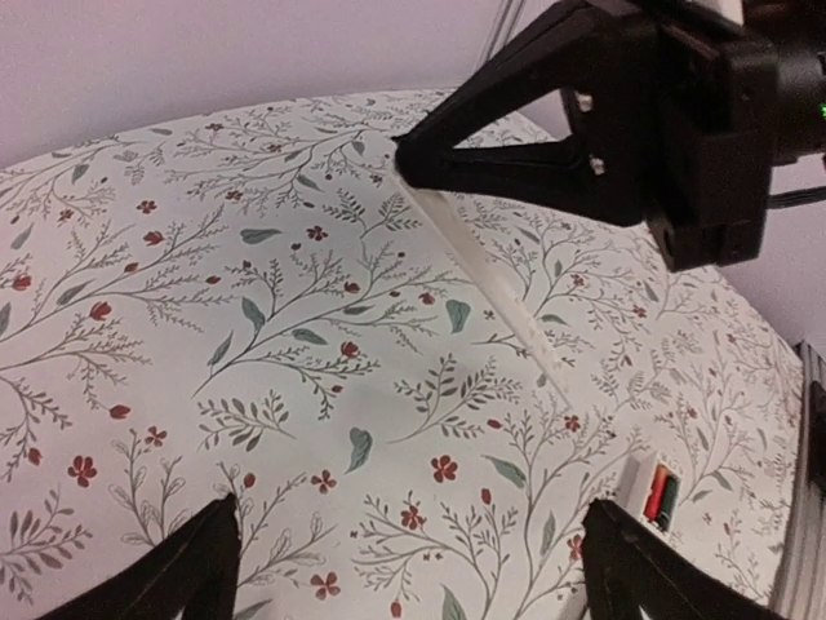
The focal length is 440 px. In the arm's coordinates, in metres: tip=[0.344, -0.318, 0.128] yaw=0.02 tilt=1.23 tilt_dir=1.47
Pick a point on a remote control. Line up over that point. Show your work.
Remote control: pixel (642, 487)
Where the gripper would land: (328, 585)
Error right in the image ≈ 0.194 m
Error up in the image ≈ 0.058 m
Image right, in the arm's axes = (cos(yaw), sin(yaw)) = (cos(0.02), sin(0.02)) = (1.000, 0.020)
Image up, in the arm's axes = (-sin(yaw), cos(yaw)) = (-0.020, 1.000)
Move = error right * image right + error up * image up = 0.194 * (1.000, 0.020) + 0.058 * (-0.020, 1.000) = (0.193, 0.062) m
Target = tip + move = (0.344, -0.318) + (0.193, 0.062) = (0.537, -0.256) m
Distance to move = sqrt(0.193^2 + 0.062^2) = 0.203 m
Lined up before moving (within 0.02 m)? 0.203 >= 0.02, so no
